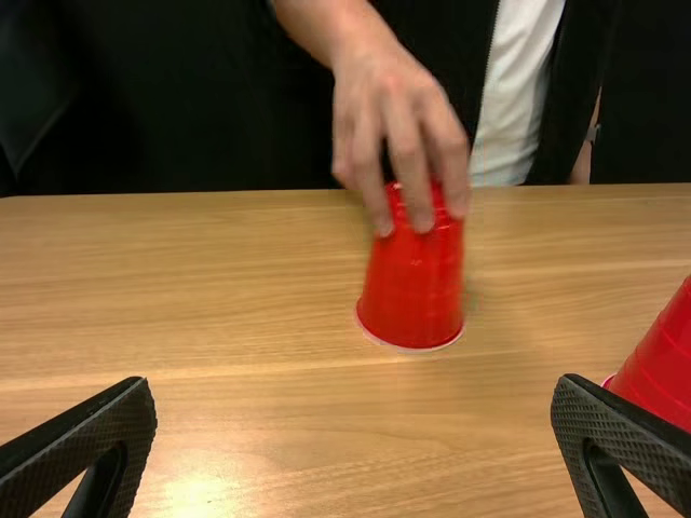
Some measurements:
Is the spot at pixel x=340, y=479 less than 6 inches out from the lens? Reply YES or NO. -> NO.
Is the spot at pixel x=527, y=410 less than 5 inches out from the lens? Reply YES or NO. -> NO.
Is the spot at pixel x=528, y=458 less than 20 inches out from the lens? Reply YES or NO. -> YES.
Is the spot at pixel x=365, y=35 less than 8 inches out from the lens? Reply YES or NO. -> NO.
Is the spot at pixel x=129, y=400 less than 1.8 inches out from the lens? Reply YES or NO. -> NO.
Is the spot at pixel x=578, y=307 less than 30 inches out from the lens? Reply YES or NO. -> YES.
